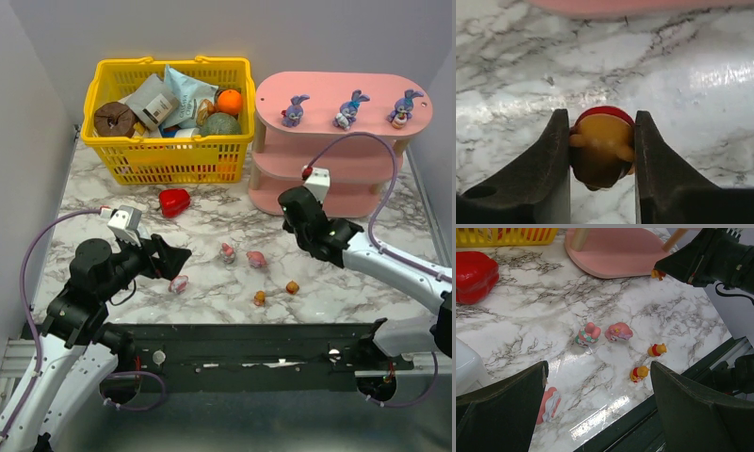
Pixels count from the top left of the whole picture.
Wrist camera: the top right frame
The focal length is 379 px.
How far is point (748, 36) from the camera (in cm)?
28.2
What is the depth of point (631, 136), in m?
0.138
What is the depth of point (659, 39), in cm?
28.9
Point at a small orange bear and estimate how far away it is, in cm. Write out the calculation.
Location: (601, 150)
Endpoints: (602, 107), (602, 189)
Span in the image = 189 - 107 = 82 px
Actual span ≈ 3.0 cm
Depth = focal length × actual span / span in the image = 379 × 3.0 / 82 = 13.9 cm
